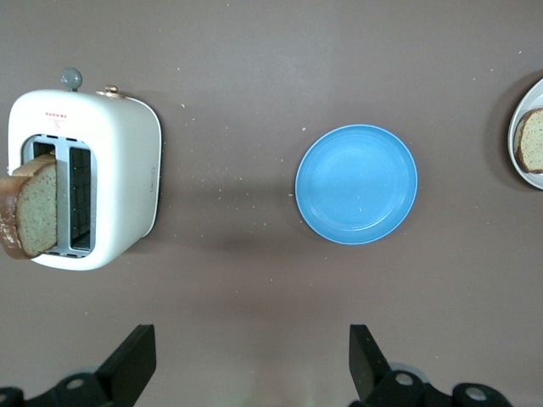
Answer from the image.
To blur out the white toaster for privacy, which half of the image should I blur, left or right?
left
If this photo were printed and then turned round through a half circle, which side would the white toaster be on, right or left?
right
